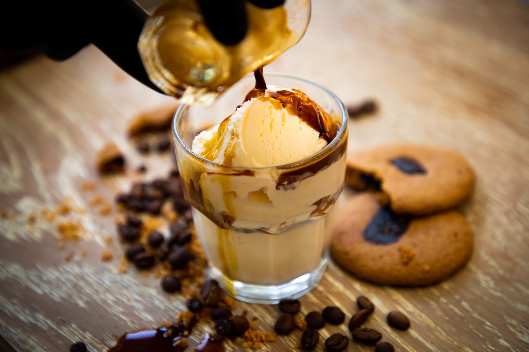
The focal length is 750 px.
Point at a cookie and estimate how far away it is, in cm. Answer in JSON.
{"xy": [399, 244], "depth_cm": 38.8}
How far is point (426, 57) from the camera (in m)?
0.548
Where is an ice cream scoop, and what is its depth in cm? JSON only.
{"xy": [268, 130], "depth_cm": 33.1}
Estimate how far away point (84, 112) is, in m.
0.513
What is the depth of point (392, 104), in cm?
50.5
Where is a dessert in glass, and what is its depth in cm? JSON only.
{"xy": [265, 183], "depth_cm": 32.2}
